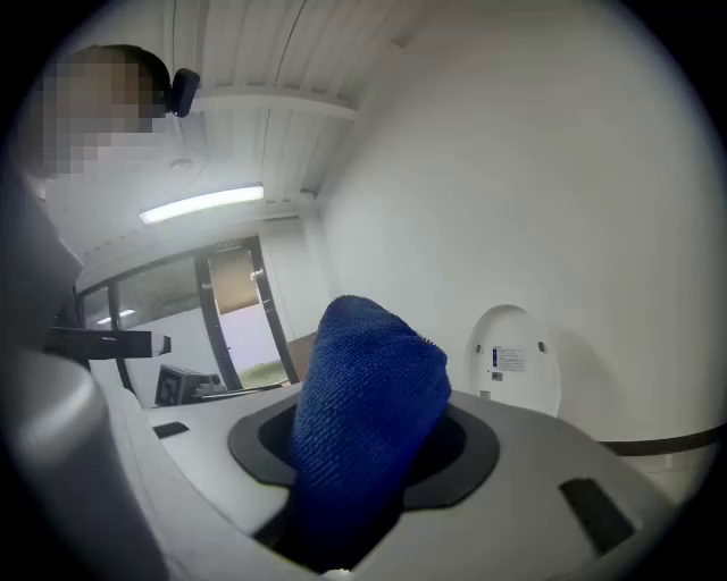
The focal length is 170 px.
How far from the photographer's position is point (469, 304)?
767 millimetres

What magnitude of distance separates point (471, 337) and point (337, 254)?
156.3 cm

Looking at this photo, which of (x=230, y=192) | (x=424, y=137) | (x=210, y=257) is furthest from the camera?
(x=210, y=257)

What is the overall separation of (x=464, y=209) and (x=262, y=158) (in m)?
1.932

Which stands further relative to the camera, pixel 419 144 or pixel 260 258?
pixel 260 258

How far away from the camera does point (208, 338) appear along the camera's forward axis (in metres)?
1.785

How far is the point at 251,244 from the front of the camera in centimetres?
211.1

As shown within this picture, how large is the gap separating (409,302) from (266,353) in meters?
2.074

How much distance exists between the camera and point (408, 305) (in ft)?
3.774

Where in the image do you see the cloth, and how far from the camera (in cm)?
(360, 414), 5.4 cm

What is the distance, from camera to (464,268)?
762 mm

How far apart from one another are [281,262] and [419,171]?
194.1cm

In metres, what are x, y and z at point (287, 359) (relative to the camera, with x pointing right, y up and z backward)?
(-1.056, -0.934, -2.134)

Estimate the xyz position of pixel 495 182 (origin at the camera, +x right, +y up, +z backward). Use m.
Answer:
(0.539, 0.451, -0.535)

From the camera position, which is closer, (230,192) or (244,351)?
(230,192)

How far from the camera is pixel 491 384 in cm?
66.0

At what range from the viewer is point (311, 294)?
221.3 centimetres

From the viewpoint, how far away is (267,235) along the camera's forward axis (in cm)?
208.4
